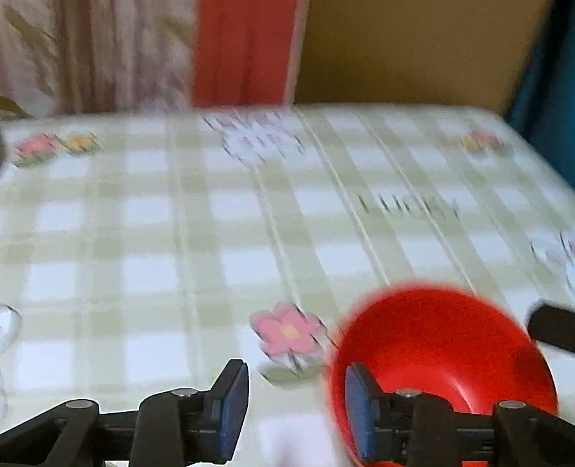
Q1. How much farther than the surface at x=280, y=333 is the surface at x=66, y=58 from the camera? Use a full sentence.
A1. Taking the surface at x=280, y=333 as the reference, the surface at x=66, y=58 is farther away by 14.9 cm.

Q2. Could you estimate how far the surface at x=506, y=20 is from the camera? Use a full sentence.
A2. The estimated depth of the surface at x=506, y=20 from the camera is 48.7 cm.

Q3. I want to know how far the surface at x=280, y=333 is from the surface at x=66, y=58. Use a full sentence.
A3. The actual distance between the surface at x=280, y=333 and the surface at x=66, y=58 is close to 34.3 cm.

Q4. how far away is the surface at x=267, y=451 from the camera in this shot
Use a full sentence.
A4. From the viewpoint of this photo, the surface at x=267, y=451 is 20.1 cm away.

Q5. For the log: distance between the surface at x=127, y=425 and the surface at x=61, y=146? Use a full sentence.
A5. The real-world distance between the surface at x=127, y=425 and the surface at x=61, y=146 is approximately 35.1 cm.

